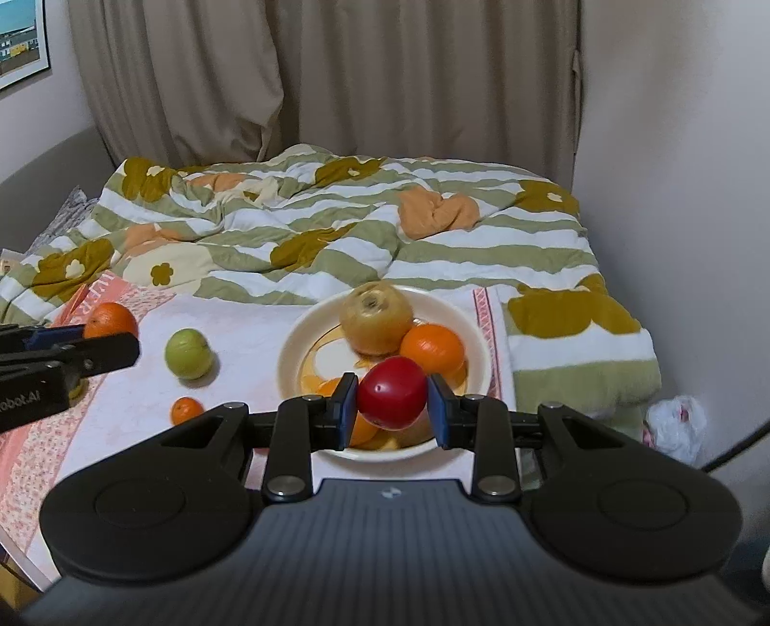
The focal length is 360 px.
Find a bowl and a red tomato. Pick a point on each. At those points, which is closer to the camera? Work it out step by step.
Bowl: at (322, 318), depth ~ 37.7 cm
Red tomato: at (391, 396), depth ~ 13.0 cm
Compare the depths: 13.0 < 37.7
Closer to the camera: red tomato
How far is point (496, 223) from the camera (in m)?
0.873
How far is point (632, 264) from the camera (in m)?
0.804
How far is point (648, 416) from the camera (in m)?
0.544
